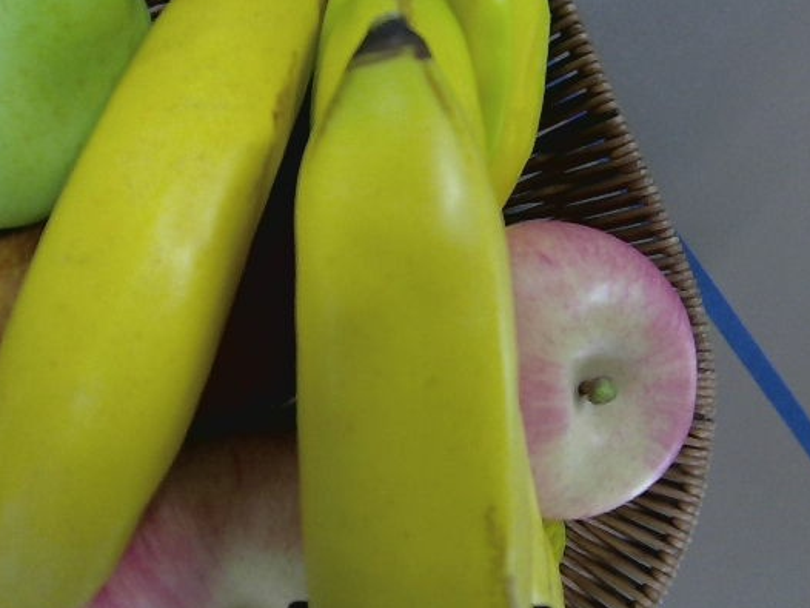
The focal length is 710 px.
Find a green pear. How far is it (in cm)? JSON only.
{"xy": [6, 14], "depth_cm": 13.7}
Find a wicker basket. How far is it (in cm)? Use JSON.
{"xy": [584, 176], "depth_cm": 23.5}
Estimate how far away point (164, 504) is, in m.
0.15
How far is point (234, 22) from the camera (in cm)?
15.0
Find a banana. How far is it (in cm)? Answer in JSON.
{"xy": [108, 342], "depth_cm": 12.5}
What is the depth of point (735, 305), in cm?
28.5
